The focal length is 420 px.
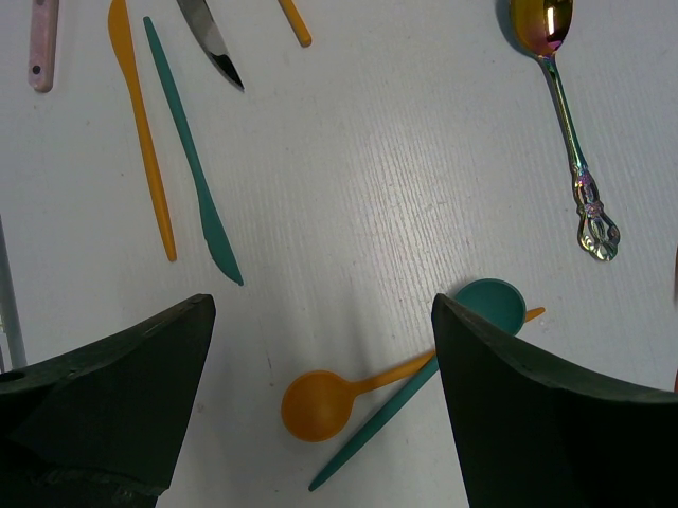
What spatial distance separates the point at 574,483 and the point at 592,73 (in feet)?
0.960

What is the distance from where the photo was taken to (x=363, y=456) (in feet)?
0.857

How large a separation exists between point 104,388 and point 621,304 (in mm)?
292

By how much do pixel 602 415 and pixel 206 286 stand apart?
0.246 m

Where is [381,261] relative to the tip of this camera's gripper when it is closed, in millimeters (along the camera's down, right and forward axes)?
(-15, 34, 119)

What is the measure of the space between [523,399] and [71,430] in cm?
8.1

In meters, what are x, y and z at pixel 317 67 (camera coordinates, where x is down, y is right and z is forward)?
(-0.129, -0.015, 0.276)

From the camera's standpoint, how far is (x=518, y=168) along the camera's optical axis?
0.270 metres

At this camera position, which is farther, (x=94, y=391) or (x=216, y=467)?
(x=216, y=467)

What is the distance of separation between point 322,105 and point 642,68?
0.701ft

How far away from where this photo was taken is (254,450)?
0.263 m

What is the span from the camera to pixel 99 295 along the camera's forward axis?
27.0cm

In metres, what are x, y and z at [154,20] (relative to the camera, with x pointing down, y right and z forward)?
(-0.163, -0.126, 0.279)

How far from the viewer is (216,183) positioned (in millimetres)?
273

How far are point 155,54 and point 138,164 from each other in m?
0.075

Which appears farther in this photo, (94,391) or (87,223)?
(87,223)

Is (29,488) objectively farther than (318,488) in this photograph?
No

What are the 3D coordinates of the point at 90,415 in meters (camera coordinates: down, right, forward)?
(0.029, -0.046, 0.076)

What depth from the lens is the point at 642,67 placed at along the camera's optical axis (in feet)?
0.892

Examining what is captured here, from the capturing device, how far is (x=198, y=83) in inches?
10.89

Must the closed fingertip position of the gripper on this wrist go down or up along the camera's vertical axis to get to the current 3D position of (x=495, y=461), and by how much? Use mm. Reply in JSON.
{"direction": "down", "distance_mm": 28}

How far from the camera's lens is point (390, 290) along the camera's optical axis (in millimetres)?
267

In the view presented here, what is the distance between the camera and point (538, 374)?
80 mm

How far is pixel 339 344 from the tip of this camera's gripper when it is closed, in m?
0.122

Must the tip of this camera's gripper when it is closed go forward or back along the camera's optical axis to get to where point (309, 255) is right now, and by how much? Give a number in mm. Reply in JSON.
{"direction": "forward", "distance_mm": 120}
